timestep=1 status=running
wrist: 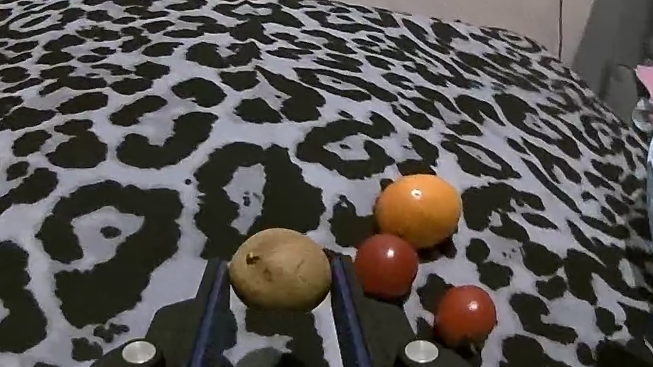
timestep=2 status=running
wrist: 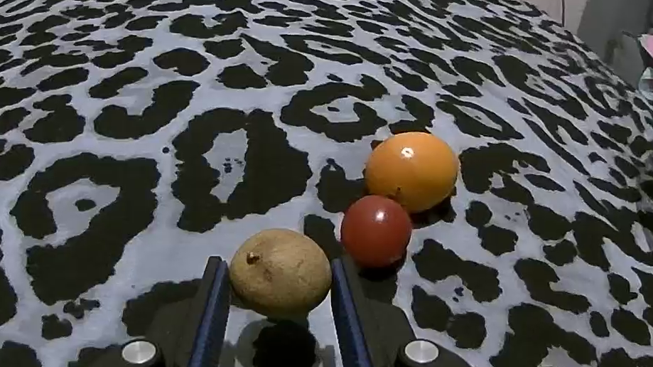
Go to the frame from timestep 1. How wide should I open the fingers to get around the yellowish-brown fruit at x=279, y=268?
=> About 1.1 inches
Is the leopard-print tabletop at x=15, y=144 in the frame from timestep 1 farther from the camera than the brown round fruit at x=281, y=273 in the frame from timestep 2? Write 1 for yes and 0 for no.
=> 1
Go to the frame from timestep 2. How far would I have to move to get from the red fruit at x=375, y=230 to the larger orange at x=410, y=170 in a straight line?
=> About 1.4 inches
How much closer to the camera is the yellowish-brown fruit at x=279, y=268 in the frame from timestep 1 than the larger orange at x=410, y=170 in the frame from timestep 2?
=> 2.8 inches
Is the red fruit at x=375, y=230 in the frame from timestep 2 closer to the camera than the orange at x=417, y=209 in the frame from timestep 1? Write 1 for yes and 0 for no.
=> 1
